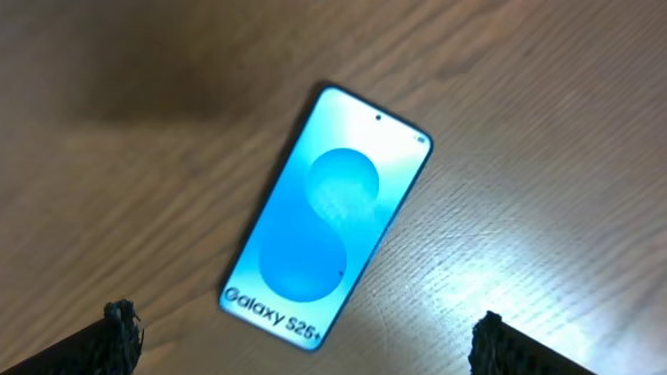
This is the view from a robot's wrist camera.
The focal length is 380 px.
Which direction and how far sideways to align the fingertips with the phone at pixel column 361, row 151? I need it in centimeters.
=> right: 3.4
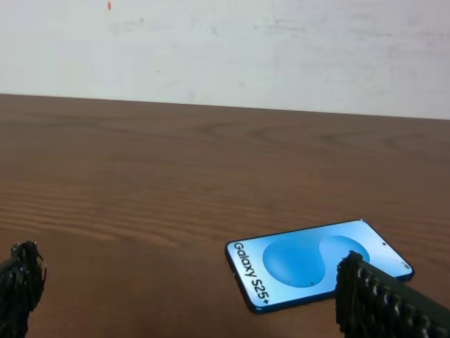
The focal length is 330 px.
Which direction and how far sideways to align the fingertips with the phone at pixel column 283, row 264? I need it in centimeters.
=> right: 8.6
